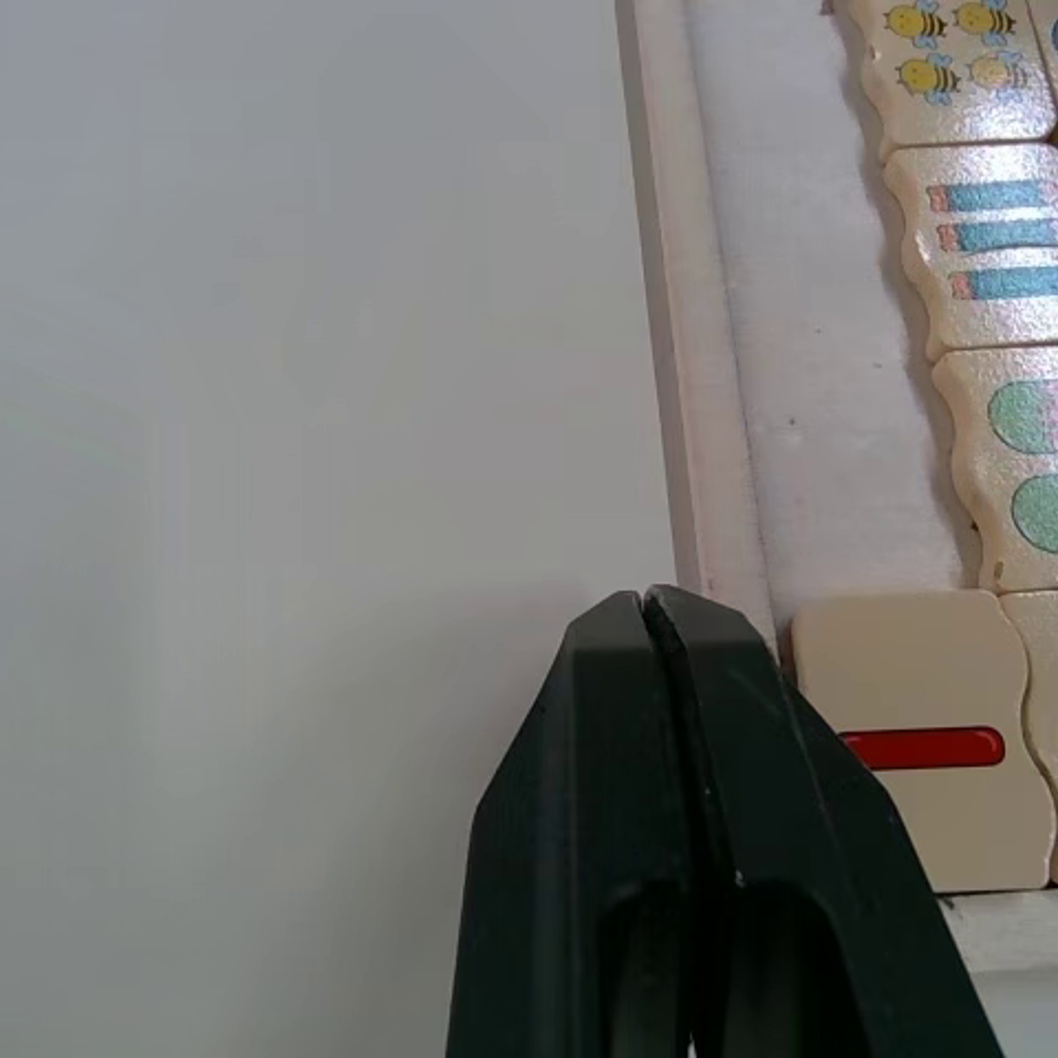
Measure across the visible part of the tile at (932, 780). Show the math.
Physical span ≈ 3.6 cm
Opposite edges: (898, 596), (953, 891)
Span in the image = sqrt((953 - 898)^2 + (891 - 596)^2) = 300 px
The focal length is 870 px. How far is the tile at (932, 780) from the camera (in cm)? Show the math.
Distance = focal length * physical span / span in the image = 870 * 3.6 / 300 = 10.4 cm
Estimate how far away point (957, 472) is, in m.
0.12
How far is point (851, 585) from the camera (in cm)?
11.6
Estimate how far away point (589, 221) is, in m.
0.14
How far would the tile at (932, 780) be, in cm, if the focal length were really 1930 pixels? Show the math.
Distance = focal length * physical span / span in the image = 1930 * 3.6 / 300 = 23.2 cm
